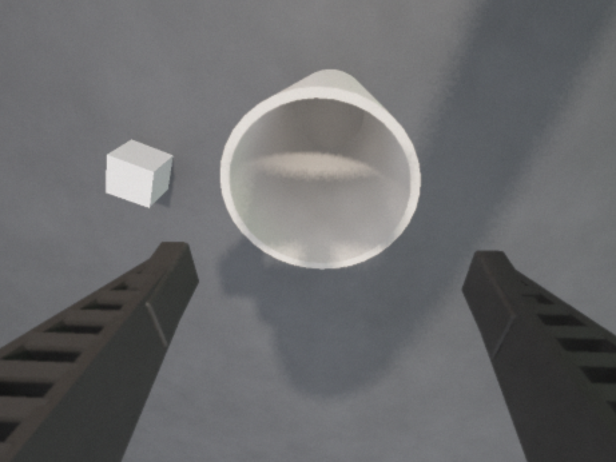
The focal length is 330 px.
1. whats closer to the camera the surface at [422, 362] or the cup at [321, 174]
the cup at [321, 174]
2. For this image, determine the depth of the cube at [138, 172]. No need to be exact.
around 208mm
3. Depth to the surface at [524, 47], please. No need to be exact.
around 174mm
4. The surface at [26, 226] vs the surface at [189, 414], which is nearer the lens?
the surface at [26, 226]
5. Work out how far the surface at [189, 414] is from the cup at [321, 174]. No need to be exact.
around 412mm
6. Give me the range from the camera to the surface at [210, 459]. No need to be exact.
around 518mm
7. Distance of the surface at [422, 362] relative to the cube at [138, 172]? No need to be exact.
around 313mm
